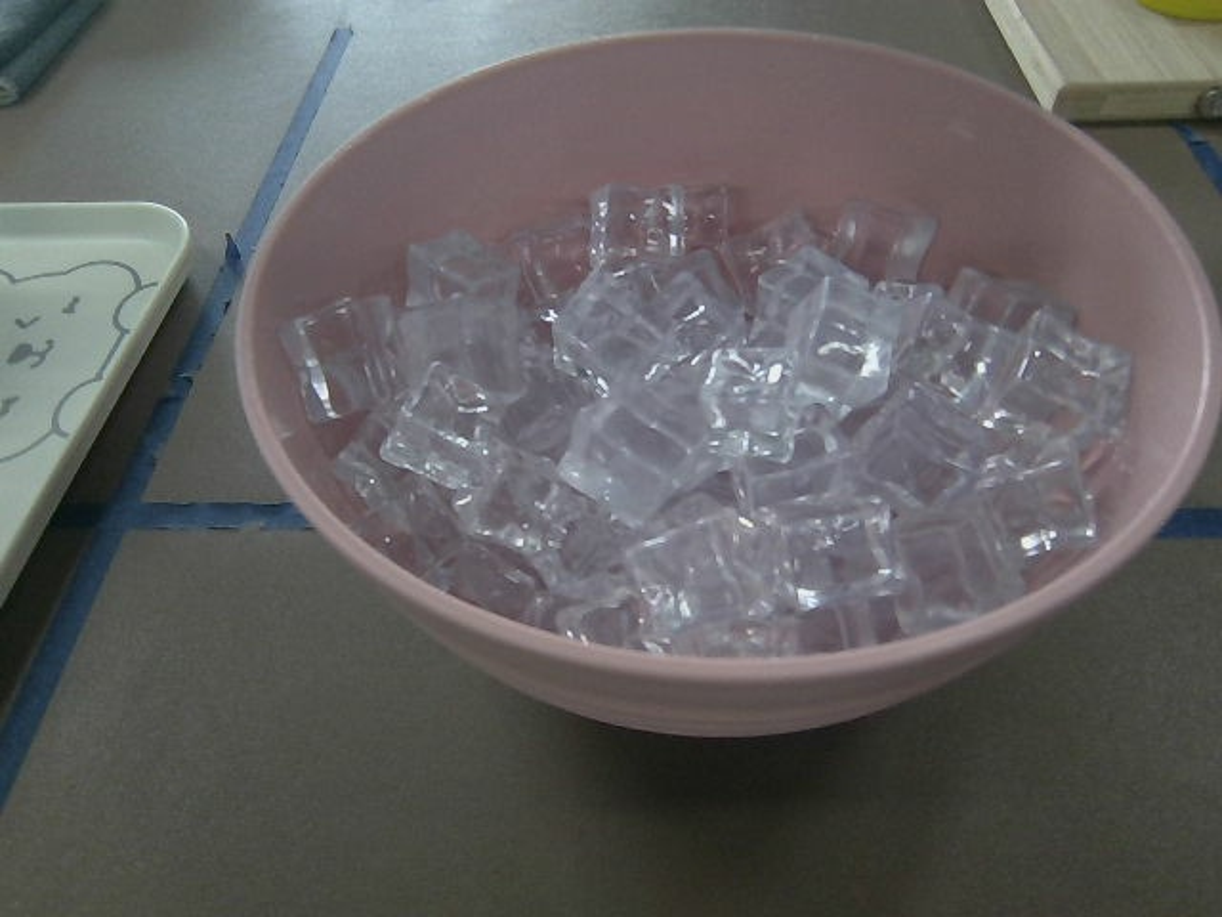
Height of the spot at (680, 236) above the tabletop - 5.6 cm
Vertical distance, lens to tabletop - 21.6 cm
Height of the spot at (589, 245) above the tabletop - 5.5 cm
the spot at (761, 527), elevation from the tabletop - 6.9 cm
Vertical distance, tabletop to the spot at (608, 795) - 0.0 cm
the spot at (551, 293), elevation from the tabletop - 5.3 cm
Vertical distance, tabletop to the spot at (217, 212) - 0.0 cm
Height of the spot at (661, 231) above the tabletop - 5.8 cm
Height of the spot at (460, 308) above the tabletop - 7.9 cm
